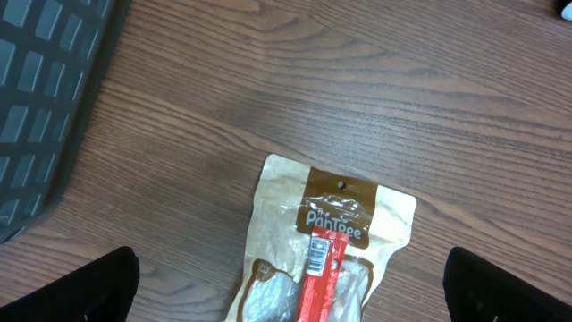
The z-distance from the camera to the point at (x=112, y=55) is 28.3 cm.
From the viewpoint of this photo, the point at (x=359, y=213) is 27.2 cm away.
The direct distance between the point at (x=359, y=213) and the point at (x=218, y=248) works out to 14.3 cm.
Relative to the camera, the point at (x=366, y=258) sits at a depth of 26.6 cm.
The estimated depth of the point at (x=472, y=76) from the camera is 28.6 cm.
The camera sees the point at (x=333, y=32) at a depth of 28.4 cm.
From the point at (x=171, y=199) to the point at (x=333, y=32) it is 23.1 cm.
